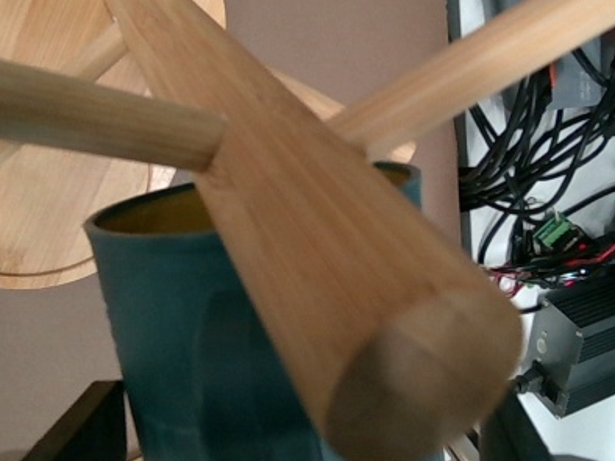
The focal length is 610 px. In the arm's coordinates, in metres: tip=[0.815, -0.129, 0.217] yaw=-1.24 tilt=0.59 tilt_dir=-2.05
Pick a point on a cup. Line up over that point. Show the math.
Cup: pixel (205, 388)
Going straight down, the gripper lands at: (155, 132)
Gap right in the image ≈ -0.027 m (as if seen from straight overhead; perspective puts the point's pixel right of the landing spot)
Gap up in the image ≈ 0.055 m (as if seen from straight overhead; perspective puts the point's pixel below the landing spot)
Image right, in the arm's axes = (cos(yaw), sin(yaw)) = (cos(-1.24), sin(-1.24)) = (0.325, -0.946)
Image up, in the arm's axes = (-sin(yaw), cos(yaw)) = (0.946, 0.325)
Move = gap right × image right + gap up × image up = -0.027 × (0.325, -0.946) + 0.055 × (0.946, 0.325) = (0.043, 0.043) m
Target = tip + move = (0.815, -0.129) + (0.043, 0.043) = (0.858, -0.086) m
Length of the move = √(0.043² + 0.043²) = 0.061 m
Lined up to begin with (within 0.02 m)? 0.061 ≥ 0.02, so no
